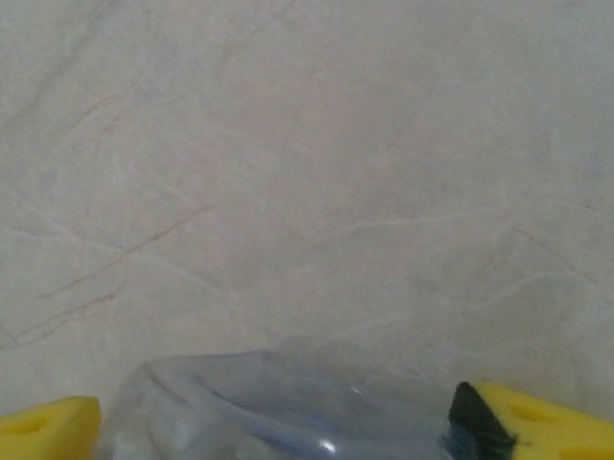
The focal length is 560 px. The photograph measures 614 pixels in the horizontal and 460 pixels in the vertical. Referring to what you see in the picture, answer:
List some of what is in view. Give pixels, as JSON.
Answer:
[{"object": "clear crushed bottle", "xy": [271, 437]}]

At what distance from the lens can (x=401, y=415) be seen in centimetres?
10.0

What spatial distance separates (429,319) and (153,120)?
0.238 ft

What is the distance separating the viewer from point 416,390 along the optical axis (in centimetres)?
10.1

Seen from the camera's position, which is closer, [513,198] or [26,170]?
[513,198]

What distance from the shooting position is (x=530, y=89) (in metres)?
0.10

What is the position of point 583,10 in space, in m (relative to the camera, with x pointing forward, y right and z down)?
(0.101, 0.049, -0.039)

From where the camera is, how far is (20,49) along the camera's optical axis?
0.14m

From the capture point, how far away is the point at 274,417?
4.17 inches

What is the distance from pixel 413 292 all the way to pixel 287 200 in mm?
30

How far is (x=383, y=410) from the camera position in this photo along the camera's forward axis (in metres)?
0.10

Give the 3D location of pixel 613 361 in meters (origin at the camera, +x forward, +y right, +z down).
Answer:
(0.093, 0.049, 0.021)

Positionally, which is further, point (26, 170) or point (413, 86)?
point (26, 170)

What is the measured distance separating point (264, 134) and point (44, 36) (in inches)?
2.66

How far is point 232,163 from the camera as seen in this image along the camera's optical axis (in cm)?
11.6

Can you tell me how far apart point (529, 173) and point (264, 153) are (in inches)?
1.97

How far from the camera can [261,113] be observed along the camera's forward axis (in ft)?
0.38
